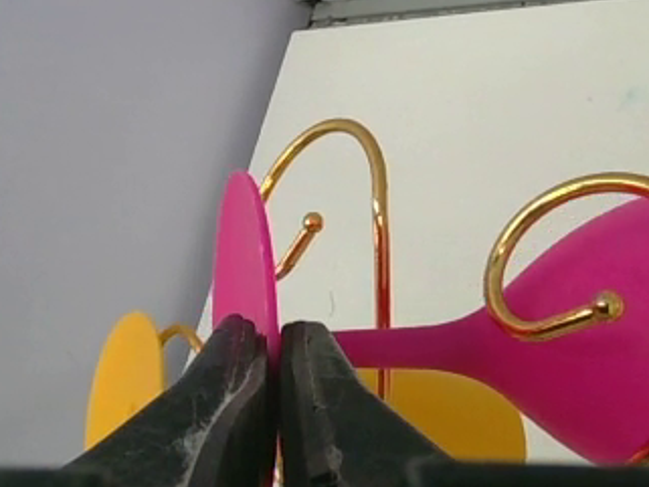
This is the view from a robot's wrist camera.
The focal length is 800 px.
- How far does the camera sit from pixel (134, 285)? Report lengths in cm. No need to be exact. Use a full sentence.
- The camera sees pixel (134, 285) at a depth of 86 cm.
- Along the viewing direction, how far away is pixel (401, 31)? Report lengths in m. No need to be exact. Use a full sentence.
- From where the picture was taken, pixel (401, 31) is about 0.76 m away.
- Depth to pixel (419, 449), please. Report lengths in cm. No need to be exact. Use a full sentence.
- From the lens, pixel (419, 449) is about 8 cm away.
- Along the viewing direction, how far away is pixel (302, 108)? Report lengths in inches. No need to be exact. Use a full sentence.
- The range from the camera to pixel (302, 108) is 33 in.
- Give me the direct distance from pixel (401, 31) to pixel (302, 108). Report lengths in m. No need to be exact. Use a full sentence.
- The distance separating pixel (401, 31) and pixel (302, 108) is roughly 0.14 m.
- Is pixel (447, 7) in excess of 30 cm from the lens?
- Yes
